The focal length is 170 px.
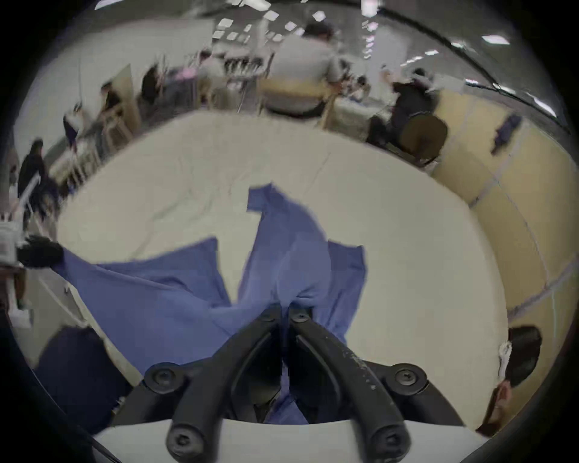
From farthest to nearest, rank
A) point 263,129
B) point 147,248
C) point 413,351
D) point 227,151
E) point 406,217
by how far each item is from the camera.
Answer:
point 263,129
point 227,151
point 406,217
point 147,248
point 413,351

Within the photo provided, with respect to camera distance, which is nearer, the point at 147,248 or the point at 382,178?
the point at 147,248

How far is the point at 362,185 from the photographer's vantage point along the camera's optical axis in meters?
0.535

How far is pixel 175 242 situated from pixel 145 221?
0.468 ft

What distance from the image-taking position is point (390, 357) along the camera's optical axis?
228 mm

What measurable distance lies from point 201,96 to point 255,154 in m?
3.152

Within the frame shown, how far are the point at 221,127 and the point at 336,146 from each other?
0.607 m

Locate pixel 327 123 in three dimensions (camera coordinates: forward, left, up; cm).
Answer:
(113.2, -29.3, 83.4)

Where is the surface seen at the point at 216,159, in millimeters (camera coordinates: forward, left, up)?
(547, 264, 263)

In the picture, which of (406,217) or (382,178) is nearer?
(406,217)

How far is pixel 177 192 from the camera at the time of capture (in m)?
0.426

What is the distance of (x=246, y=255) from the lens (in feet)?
1.100

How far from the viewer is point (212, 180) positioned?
1.535 feet

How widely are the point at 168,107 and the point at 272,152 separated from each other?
380.6 centimetres

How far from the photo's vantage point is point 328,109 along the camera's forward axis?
3.301 ft

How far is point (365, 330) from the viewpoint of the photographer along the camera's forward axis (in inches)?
10.34

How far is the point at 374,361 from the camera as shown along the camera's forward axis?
0.738 ft

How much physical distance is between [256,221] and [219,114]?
3.341 ft

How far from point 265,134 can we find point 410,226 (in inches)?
27.81

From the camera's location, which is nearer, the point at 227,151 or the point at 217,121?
the point at 227,151

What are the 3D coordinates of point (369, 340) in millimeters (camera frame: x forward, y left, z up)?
(250, -146, -198)

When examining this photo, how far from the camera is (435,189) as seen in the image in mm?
655

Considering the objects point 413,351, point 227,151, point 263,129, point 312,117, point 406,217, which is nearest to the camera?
point 413,351
